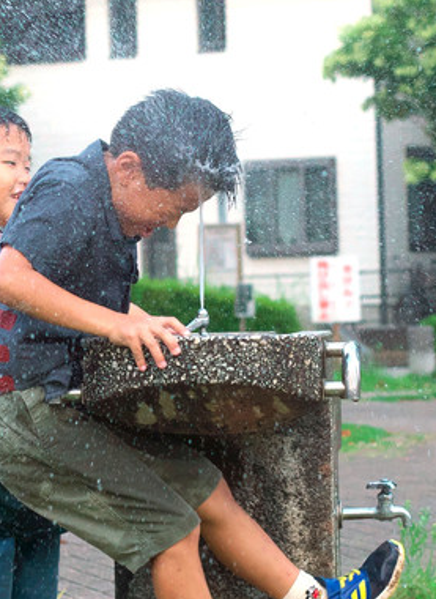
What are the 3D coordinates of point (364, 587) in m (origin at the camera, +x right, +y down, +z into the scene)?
(0.27, 0.54, 2.62)

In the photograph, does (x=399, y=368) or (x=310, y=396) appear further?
(x=399, y=368)

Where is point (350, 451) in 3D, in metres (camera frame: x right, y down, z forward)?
(0.96, 1.10, 10.20)

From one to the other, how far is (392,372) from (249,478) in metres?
16.7

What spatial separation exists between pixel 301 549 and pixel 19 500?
21.4 inches

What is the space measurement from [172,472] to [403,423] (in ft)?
33.6

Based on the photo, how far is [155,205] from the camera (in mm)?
2571

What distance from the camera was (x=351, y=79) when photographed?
26088 mm

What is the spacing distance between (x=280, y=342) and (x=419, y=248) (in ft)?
80.6

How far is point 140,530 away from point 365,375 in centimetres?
1636

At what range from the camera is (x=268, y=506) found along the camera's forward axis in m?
2.71

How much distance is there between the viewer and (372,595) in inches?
103

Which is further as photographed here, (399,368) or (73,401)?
(399,368)

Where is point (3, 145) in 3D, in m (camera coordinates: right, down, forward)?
(-0.45, -0.32, 3.02)

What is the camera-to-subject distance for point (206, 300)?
16885 mm

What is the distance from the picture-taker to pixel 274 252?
955 inches

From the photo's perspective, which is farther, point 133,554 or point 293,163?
point 293,163

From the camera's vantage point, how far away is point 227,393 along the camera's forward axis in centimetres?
235

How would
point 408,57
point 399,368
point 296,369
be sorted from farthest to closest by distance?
point 408,57 > point 399,368 > point 296,369

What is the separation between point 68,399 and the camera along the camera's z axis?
2496 millimetres

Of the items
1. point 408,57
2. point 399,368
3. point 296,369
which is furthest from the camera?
point 408,57

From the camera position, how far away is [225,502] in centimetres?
257

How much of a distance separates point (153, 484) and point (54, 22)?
2493cm
